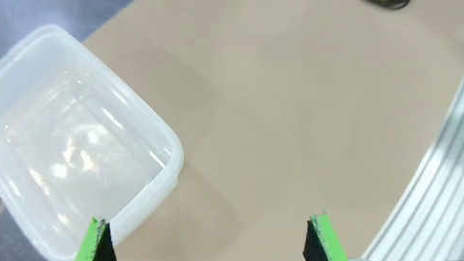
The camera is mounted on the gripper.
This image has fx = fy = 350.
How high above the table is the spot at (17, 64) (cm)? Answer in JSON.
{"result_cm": 9.5}
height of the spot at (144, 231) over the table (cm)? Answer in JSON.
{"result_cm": 0.0}
